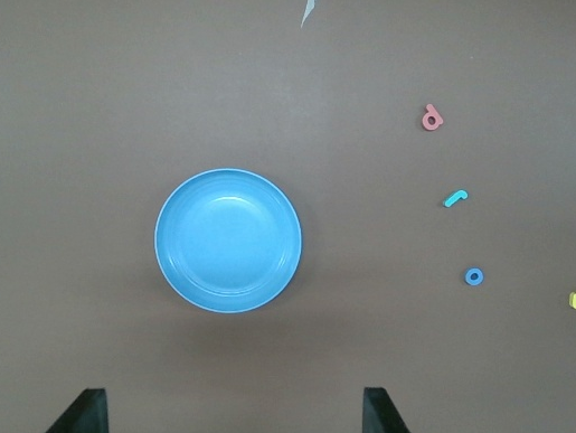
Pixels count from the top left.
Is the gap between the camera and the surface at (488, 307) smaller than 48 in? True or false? true
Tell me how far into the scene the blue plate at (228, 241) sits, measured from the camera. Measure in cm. 60.1 cm
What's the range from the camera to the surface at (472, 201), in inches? 24.4 in
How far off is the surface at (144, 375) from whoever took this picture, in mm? 618 mm
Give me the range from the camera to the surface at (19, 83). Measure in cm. 56.7 cm
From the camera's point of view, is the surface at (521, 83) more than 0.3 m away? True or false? true
